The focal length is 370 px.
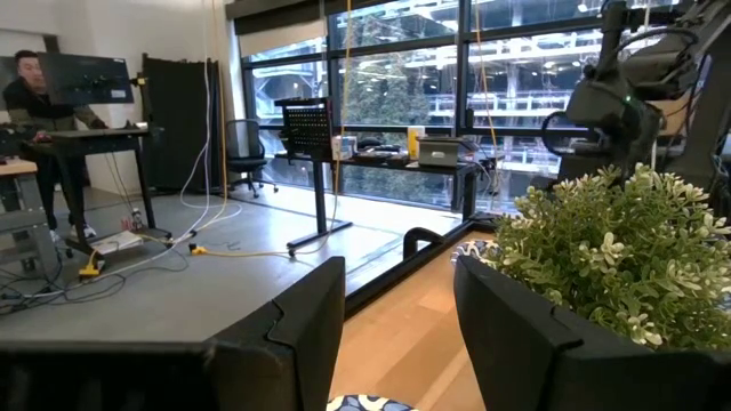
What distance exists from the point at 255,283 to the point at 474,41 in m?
2.511

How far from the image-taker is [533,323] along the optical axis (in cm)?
6.5

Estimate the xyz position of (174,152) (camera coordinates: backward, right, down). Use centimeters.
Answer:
(-389.6, -206.5, -60.2)

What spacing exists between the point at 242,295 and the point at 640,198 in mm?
2181

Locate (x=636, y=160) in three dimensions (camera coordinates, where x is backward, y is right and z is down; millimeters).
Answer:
(-427, 313, -57)

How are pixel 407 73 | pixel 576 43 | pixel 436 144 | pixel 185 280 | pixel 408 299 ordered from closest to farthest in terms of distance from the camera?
pixel 408 299
pixel 436 144
pixel 185 280
pixel 576 43
pixel 407 73

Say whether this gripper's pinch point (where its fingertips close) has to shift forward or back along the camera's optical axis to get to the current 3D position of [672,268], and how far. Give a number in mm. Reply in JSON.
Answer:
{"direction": "forward", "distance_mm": 105}

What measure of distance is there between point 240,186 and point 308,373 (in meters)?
4.652

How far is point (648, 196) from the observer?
25.1 centimetres

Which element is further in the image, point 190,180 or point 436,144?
point 190,180

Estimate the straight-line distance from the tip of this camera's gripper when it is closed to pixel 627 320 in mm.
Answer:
189

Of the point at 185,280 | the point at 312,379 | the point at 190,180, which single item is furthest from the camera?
the point at 190,180

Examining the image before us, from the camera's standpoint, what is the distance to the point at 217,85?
13.428 feet

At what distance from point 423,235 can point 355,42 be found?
324.3 centimetres

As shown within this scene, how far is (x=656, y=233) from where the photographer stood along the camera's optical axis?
0.793 feet

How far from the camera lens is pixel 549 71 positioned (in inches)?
110.90

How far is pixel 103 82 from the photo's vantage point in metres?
2.462

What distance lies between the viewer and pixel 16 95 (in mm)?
2617

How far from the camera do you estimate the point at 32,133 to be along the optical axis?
2502mm

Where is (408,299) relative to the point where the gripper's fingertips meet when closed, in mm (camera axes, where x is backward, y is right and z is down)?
(-400, 44, 106)

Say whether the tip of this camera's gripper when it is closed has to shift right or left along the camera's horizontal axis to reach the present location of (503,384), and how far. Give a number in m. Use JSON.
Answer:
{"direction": "right", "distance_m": 0.018}

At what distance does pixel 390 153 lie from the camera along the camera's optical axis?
2.298 meters

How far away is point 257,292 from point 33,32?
136.44 inches

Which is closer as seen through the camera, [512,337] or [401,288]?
[512,337]

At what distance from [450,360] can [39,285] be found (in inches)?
113.29

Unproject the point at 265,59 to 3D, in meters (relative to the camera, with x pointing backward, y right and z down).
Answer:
(-4.108, -1.154, -1.666)

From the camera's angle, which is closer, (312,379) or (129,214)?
(312,379)
